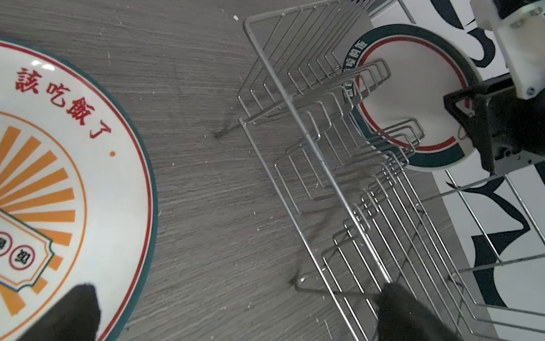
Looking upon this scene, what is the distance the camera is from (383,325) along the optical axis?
103mm

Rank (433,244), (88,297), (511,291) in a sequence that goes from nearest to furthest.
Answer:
(88,297), (433,244), (511,291)

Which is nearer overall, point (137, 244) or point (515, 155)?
point (137, 244)

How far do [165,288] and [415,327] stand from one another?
0.652 feet

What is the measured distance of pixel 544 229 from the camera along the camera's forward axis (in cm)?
59.7

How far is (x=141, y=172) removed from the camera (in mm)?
229

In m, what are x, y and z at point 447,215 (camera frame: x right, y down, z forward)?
(0.294, 0.065, 0.615)

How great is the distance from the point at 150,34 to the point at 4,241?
0.645ft

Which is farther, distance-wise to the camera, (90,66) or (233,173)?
(233,173)

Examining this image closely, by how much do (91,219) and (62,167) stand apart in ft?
0.126

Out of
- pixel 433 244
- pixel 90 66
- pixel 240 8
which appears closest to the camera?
pixel 90 66

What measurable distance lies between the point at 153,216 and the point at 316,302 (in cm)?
19.2

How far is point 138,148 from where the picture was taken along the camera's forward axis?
0.752 feet

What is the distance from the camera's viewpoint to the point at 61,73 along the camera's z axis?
0.668 ft

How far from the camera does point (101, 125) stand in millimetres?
221

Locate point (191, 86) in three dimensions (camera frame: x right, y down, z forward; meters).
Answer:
(-0.080, -0.078, 0.305)

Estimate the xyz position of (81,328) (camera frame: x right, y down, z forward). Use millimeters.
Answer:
(-52, 39, 89)

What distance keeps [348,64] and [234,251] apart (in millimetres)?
287

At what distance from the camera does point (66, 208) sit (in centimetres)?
20.3

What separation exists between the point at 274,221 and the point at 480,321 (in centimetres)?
41.6

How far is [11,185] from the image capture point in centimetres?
18.4

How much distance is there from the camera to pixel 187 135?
28.8 cm

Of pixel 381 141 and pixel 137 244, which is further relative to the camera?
pixel 381 141
